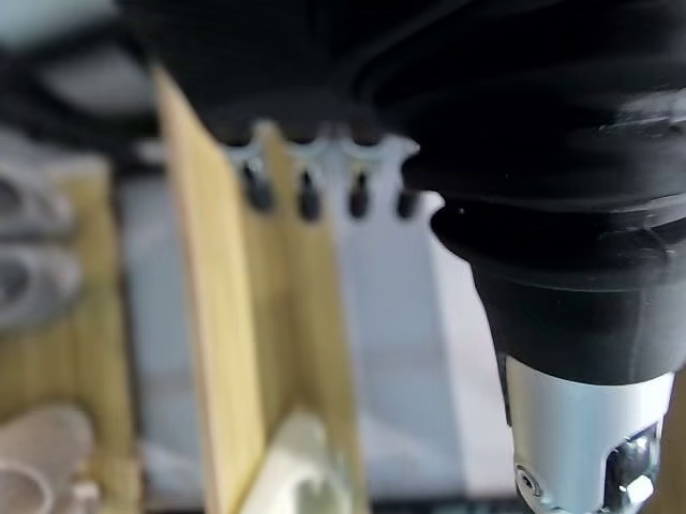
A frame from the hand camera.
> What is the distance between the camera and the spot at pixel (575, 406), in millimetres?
90
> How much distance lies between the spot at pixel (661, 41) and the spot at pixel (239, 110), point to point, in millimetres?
79
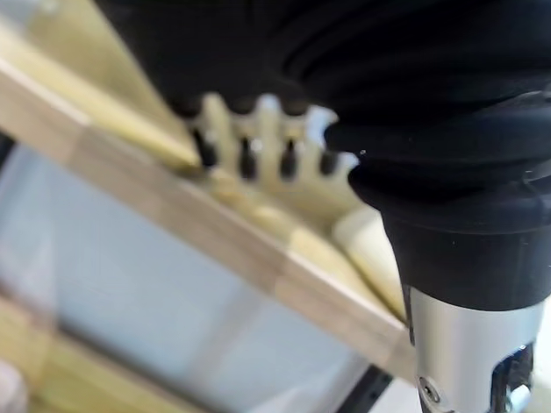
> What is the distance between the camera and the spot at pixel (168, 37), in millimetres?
77
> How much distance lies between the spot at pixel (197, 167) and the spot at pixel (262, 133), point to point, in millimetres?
77
